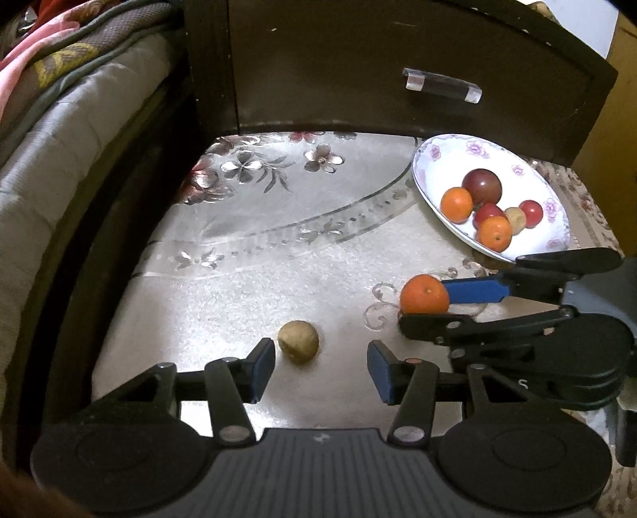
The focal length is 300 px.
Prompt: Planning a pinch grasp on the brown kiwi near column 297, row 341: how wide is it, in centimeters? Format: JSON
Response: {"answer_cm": 3}

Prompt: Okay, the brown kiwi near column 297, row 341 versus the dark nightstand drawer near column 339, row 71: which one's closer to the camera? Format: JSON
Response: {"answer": "brown kiwi"}

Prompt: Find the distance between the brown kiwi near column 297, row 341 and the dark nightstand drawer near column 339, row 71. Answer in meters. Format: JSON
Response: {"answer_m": 0.27}

